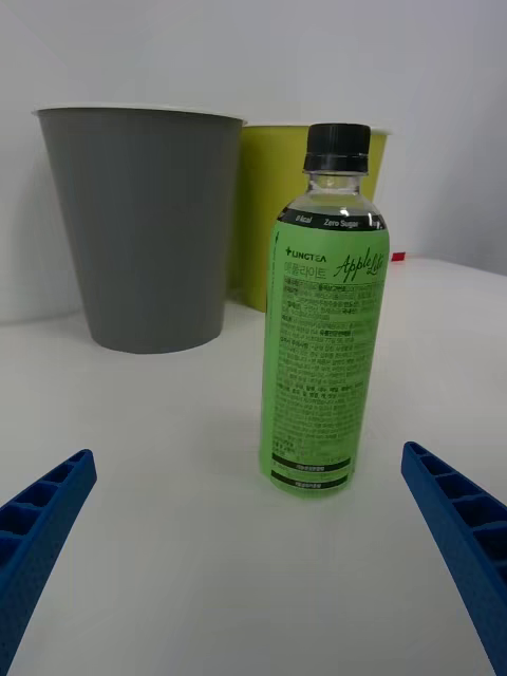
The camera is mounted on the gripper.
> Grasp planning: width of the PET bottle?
about 59 millimetres
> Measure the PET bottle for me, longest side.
about 198 millimetres
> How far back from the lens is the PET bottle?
about 202 millimetres
